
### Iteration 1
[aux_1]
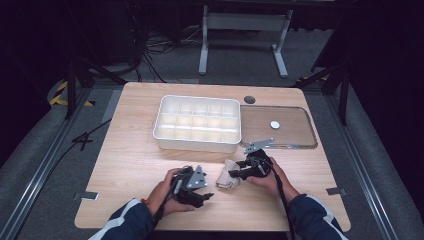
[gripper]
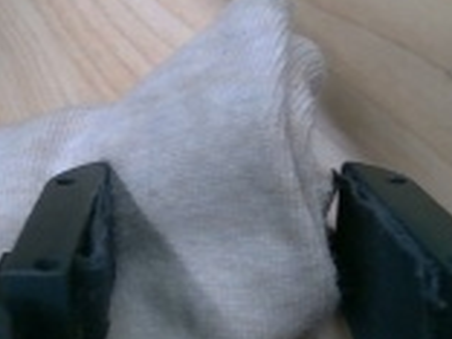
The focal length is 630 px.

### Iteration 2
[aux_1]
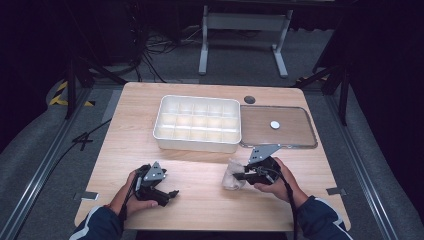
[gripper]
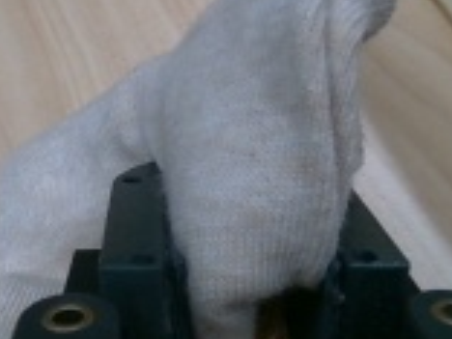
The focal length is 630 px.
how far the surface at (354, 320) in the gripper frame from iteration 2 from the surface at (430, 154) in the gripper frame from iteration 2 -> 11.2 centimeters
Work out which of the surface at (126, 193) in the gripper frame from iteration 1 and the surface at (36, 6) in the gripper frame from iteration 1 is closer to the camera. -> The surface at (126, 193) in the gripper frame from iteration 1
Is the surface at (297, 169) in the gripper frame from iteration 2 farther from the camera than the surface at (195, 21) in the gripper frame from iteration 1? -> No
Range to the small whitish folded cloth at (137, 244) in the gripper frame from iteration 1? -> 9.3 centimeters
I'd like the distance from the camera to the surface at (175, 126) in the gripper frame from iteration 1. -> 9.5 centimeters
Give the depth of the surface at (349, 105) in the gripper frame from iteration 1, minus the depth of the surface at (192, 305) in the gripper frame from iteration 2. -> 4.6 centimeters
